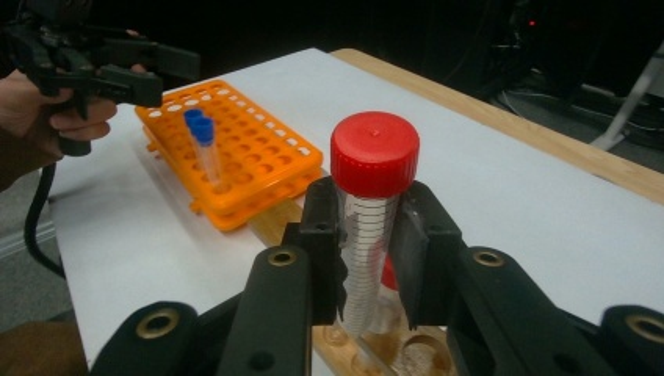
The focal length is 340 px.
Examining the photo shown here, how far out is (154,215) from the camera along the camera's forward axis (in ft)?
1.148

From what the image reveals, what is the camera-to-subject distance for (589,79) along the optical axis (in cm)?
183.9

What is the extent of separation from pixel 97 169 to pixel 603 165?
24.76 inches

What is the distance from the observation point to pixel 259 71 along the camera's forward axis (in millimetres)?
618

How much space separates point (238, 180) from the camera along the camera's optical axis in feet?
1.061

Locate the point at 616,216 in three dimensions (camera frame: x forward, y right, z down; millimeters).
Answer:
(338, 287, 28)

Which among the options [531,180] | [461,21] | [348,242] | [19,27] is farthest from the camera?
[461,21]

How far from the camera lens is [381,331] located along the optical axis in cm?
16.6

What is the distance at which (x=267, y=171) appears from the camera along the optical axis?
0.338 m

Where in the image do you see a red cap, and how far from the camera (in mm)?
(373,152), 65 mm

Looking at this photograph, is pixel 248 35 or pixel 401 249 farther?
pixel 248 35

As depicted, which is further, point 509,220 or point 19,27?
point 509,220

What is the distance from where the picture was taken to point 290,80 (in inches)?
23.08

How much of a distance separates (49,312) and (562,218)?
130.2 cm

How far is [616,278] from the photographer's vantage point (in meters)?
0.286

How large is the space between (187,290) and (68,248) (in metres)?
0.137

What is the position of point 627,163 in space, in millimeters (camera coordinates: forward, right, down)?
(432, 380, -32)
